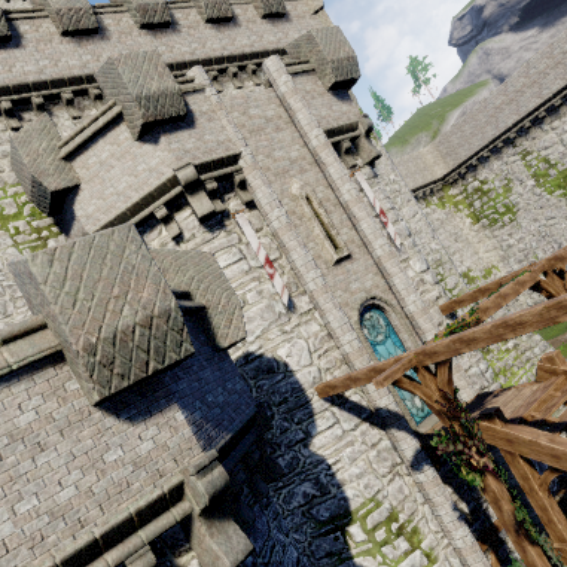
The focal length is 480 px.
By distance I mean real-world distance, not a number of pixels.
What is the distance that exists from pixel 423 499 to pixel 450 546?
144 cm

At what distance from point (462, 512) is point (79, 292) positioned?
499 inches

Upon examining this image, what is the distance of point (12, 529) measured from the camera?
4.47 meters

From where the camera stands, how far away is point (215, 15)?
20.2 m

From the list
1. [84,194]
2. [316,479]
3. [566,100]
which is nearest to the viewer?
[316,479]

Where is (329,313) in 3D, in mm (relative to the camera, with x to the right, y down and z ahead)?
(1197, 868, 13054)

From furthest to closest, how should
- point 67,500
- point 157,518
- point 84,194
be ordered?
point 84,194 → point 157,518 → point 67,500

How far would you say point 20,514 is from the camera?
4.56 metres

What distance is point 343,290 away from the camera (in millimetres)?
14168

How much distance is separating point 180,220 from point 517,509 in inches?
394

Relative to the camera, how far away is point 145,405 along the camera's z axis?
5.74 m

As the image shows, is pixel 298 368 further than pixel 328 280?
No

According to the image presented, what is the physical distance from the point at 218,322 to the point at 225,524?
3.78 meters

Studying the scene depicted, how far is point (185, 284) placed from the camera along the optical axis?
865 centimetres

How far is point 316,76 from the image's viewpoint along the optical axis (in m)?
16.6

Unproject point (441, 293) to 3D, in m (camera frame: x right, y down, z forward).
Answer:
(5.10, 0.45, 16.30)

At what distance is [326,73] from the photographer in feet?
53.6

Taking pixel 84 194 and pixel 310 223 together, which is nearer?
pixel 84 194

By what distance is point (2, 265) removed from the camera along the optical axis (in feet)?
42.3

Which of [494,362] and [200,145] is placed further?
[494,362]

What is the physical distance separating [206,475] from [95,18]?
17148 mm

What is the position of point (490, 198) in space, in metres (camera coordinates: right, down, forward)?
(14.78, -5.86, 37.20)

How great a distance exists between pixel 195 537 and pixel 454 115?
8040cm
